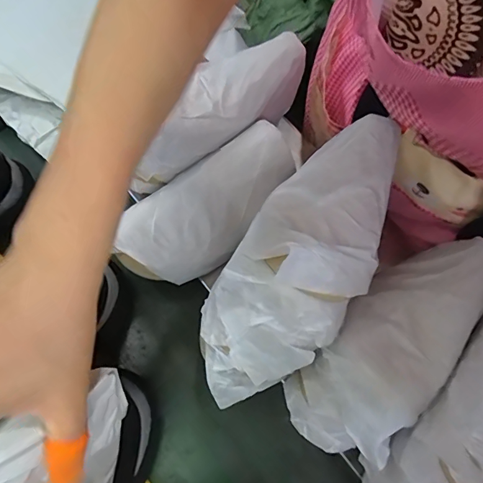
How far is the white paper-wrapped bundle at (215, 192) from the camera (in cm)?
46.1
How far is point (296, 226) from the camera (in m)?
0.293
